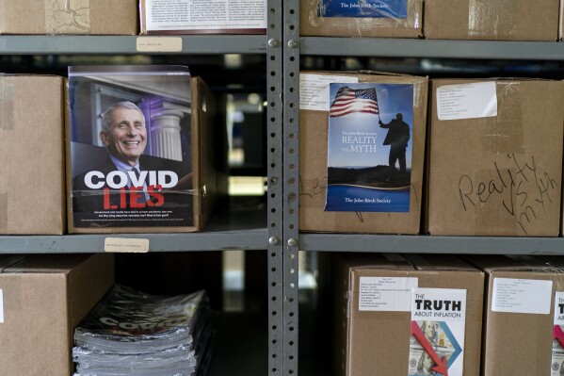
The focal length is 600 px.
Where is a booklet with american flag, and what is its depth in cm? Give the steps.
Pixel: (369, 147)
Edge pixels: (366, 210), (373, 83)
Size in pixels = √((373 - 366)² + (210 - 83)²) = 127 px
Physical size ≈ 21.6 cm
Distance from the camera = focal length · physical size / size in pixels = 600 · 21.6 / 127 = 102.0 cm
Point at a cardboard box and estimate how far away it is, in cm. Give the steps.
Pixel: (144, 143)
Edge pixels: (135, 66), (142, 232)
Size in pixels = √((142 - 135)² + (232 - 66)²) = 166 px
Physical size ≈ 28.0 cm
Distance from the camera = focal length · physical size / size in pixels = 600 · 28.0 / 166 = 101.2 cm
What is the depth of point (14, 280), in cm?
100.4
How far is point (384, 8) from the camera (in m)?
1.006
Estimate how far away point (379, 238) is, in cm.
101.8
